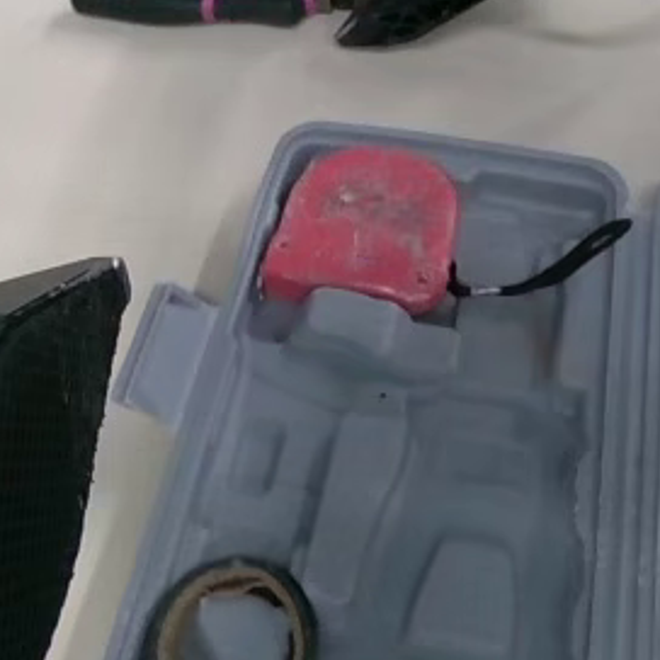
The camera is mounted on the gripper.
Prompt: From the viewpoint of the camera, is the tool case seen at (549, 510) to the right or left of the reddish block seen at (365, 229)?
Response: right

Prompt: Is the reddish block seen at (365, 229) wider than a width of 3 inches?
Response: No.

Prompt: From what you can see on screen, is the tool case seen at (549, 510) up or down from the reddish block seen at (365, 229)?
Response: down

